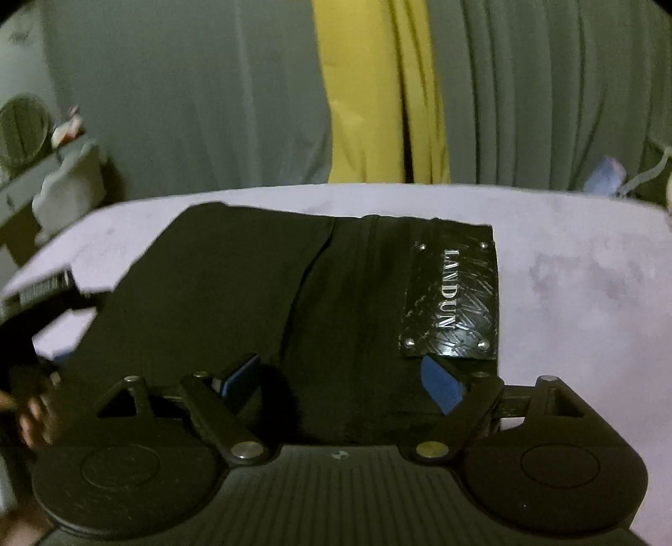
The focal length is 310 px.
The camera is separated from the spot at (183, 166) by 1207 mm.
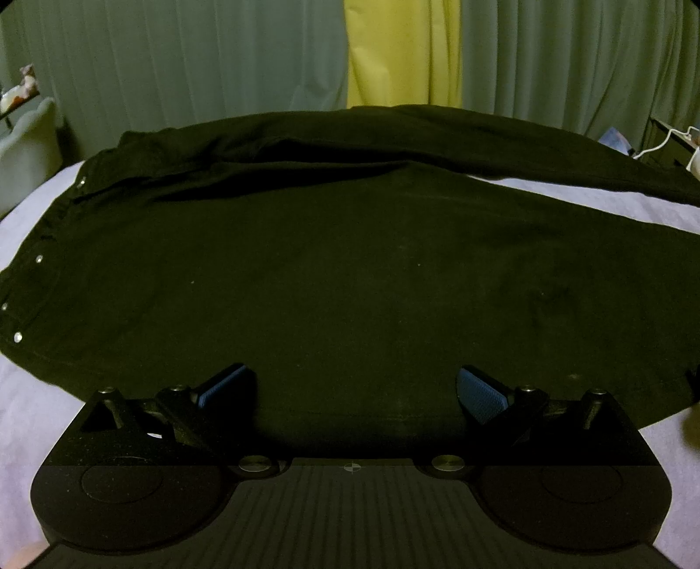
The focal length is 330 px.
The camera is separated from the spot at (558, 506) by 43 mm.
